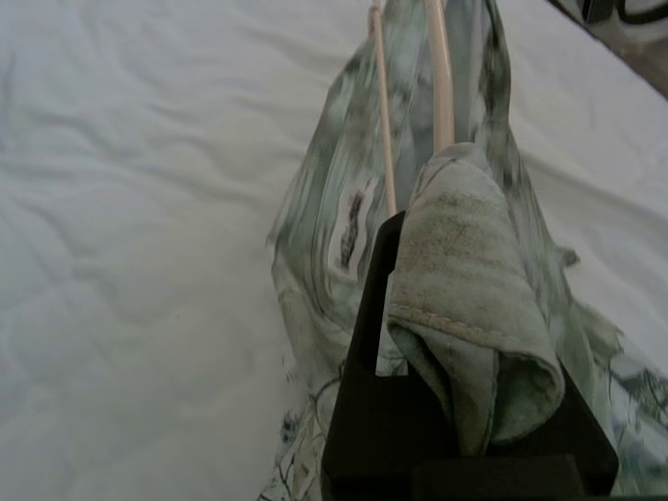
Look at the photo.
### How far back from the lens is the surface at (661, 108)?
0.479 m

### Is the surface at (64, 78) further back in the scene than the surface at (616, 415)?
Yes

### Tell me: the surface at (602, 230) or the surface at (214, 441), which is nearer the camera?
The surface at (214, 441)

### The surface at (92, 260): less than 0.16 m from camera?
No

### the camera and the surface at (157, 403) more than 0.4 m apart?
No

